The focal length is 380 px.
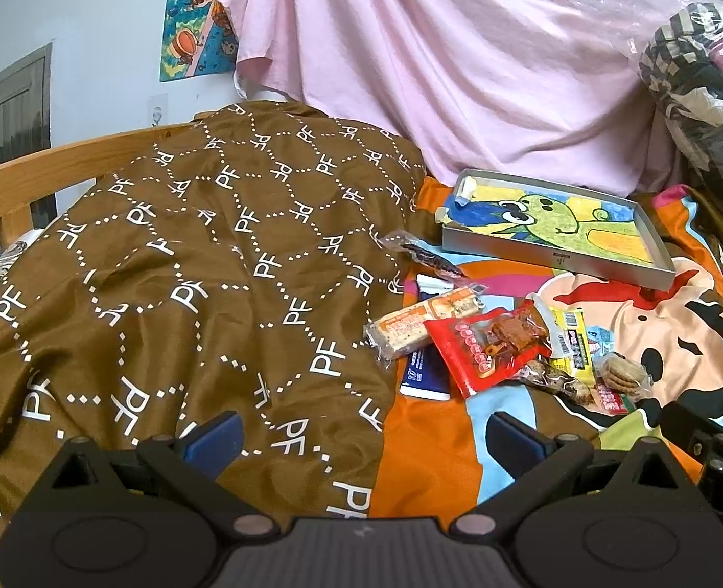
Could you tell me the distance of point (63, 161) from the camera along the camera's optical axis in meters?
0.342

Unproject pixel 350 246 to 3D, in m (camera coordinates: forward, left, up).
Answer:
(0.419, 0.012, 0.053)

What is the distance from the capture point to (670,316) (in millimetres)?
387

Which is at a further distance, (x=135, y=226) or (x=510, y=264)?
(x=510, y=264)

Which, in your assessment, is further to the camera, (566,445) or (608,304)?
(608,304)

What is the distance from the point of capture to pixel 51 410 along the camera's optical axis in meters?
0.160

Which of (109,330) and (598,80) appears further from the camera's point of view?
(598,80)

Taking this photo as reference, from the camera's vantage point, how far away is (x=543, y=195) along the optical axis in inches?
25.33

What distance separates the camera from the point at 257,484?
0.194m

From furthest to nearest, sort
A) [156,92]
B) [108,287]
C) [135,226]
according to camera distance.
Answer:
1. [156,92]
2. [135,226]
3. [108,287]

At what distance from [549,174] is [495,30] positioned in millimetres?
312

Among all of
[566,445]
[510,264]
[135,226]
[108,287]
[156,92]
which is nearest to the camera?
[566,445]

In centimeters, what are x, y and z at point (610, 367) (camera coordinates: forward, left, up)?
(32.3, -25.5, -7.1)

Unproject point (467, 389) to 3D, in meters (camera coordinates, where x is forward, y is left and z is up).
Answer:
(0.304, -0.090, -0.080)

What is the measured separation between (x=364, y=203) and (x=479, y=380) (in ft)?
0.924

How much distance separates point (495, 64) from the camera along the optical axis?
0.615m

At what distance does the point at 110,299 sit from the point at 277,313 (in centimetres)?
16.4

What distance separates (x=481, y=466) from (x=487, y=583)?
0.759 ft

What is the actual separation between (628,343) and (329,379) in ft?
1.168

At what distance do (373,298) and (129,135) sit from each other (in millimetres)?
436

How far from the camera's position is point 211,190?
426mm

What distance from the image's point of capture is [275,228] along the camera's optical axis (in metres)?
0.436

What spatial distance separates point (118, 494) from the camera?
0.057 meters
